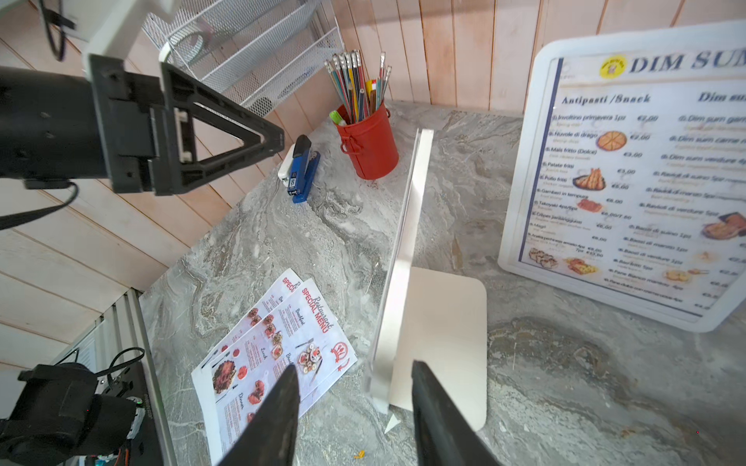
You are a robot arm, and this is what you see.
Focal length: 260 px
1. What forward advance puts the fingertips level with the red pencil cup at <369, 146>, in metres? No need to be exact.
Roughly 0.41m.
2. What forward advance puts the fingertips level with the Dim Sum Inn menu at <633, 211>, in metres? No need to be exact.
Roughly 0.14m.
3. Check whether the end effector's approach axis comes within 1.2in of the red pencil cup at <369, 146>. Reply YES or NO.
YES.
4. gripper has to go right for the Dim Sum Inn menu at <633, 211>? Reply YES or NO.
YES.
